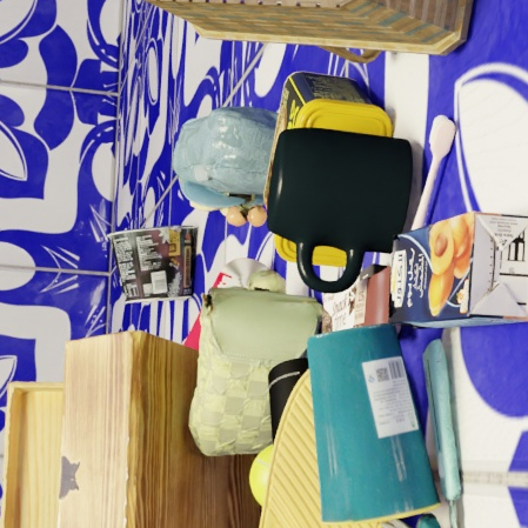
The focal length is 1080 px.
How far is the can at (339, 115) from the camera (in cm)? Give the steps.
Edge pixels: (341, 76), (317, 265)
Actual size ≈ 15.9 cm
Apparent size = √((341 − 317)² + (265 − 76)²) = 191 px
Distance from the camera = focal length × actual size ÷ apparent size = 1080 × 15.9 ÷ 191 = 89.9 cm
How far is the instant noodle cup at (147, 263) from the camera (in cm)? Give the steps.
Edge pixels: (109, 240), (196, 240)
Actual size ≈ 13.4 cm
Apparent size = 196 − 109 = 87 px
Distance from the camera = focal length × actual size ÷ apparent size = 1080 × 13.4 ÷ 87 = 166.3 cm
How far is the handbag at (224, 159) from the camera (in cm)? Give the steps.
Edge pixels: (233, 107), (233, 225)
Actual size ≈ 12.2 cm
Apparent size = 225 − 107 = 118 px
Distance from the camera = focal length × actual size ÷ apparent size = 1080 × 12.2 ÷ 118 = 111.7 cm
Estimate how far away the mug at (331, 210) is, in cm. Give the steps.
Edge pixels: (338, 130), (338, 292)
Actual size ≈ 11.9 cm
Apparent size = 292 − 130 = 162 px
Distance from the camera = focal length × actual size ÷ apparent size = 1080 × 11.9 ÷ 162 = 79.3 cm
